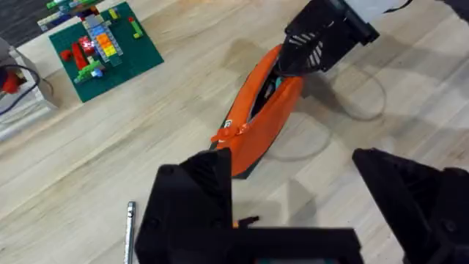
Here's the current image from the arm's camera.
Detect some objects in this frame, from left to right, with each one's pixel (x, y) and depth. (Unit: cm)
- colorful lego brick: [66, 56], 48.2 cm
- colorful lego brick: [80, 62], 47.2 cm
- colorful lego brick: [85, 42], 47.5 cm
- colorful lego brick: [91, 20], 42.7 cm
- colorful lego brick: [97, 72], 45.7 cm
- colorful lego brick: [110, 50], 42.5 cm
- colorful lego brick: [113, 12], 50.3 cm
- colorful lego brick: [114, 60], 42.3 cm
- silver metallic pen: [131, 205], 41.7 cm
- colorful lego brick: [138, 34], 49.7 cm
- green lego baseplate: [139, 56], 49.8 cm

